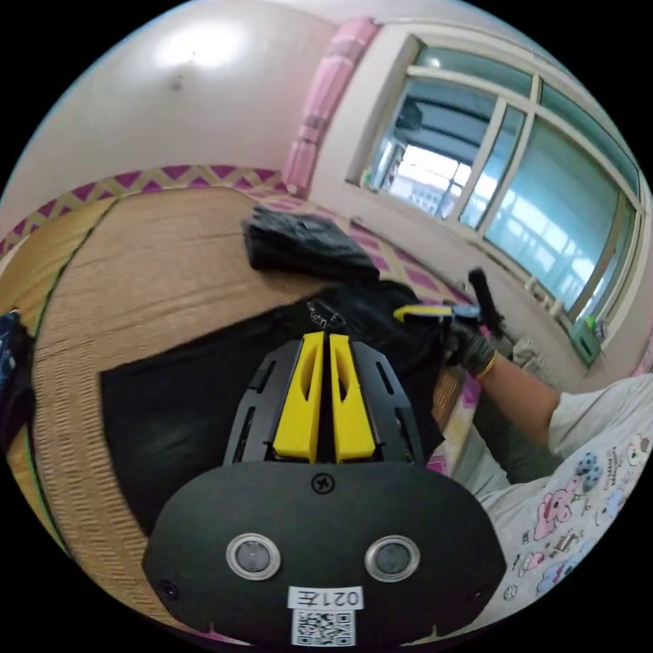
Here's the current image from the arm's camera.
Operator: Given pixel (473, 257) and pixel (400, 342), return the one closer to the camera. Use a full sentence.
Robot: Of pixel (473, 257) and pixel (400, 342), the one in front from the camera's view is pixel (400, 342).
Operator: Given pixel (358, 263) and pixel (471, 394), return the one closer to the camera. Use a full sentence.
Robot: Of pixel (358, 263) and pixel (471, 394), the one in front from the camera's view is pixel (471, 394).
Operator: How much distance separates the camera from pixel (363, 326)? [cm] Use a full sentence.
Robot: The camera is separated from pixel (363, 326) by 42.0 cm.
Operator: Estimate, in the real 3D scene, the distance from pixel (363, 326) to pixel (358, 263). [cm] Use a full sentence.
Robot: Measured point to point, pixel (363, 326) and pixel (358, 263) are 22.6 cm apart.
